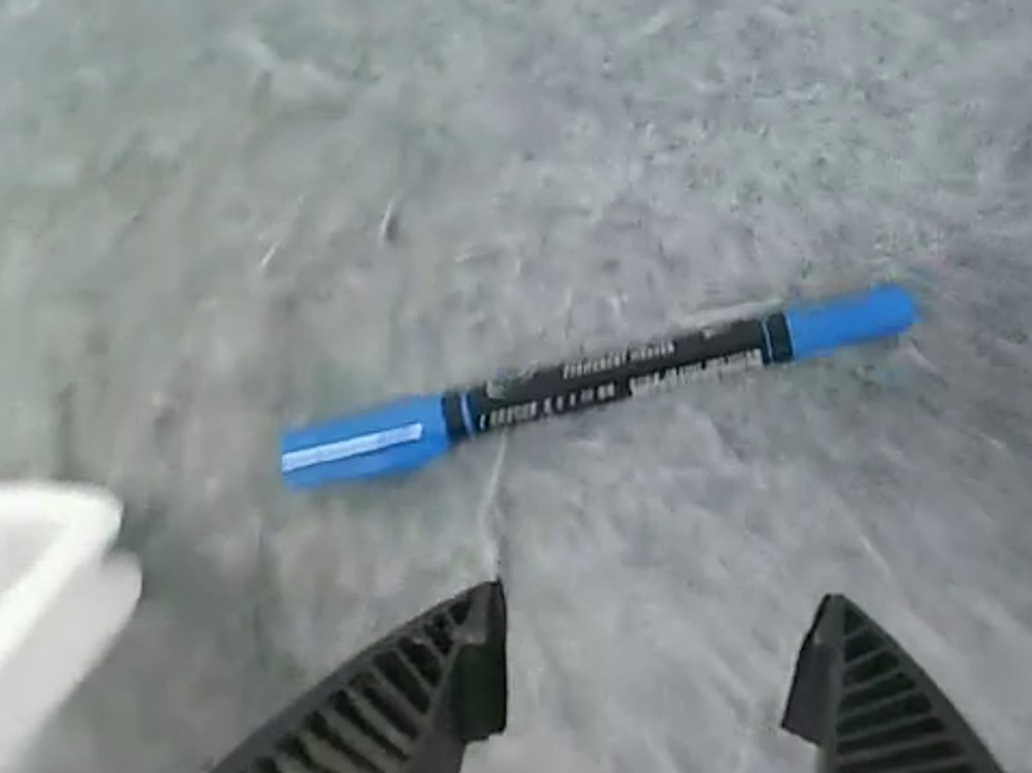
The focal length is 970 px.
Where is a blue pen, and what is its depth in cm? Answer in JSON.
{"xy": [602, 386], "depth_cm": 22.2}
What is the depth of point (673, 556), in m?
0.21
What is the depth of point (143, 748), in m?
0.23
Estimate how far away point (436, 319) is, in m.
0.23
